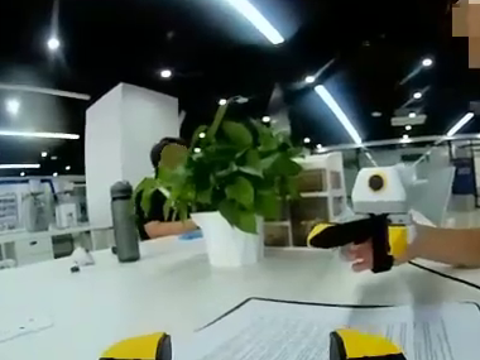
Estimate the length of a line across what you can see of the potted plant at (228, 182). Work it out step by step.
Real size ≈ 27.0 cm
Endpoints: (197, 224), (271, 127)
Size in pixels = √((271 − 197)² + (224 − 127)²) = 122 px
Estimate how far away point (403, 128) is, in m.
4.982
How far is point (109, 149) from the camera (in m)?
3.063
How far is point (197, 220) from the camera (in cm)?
60.2
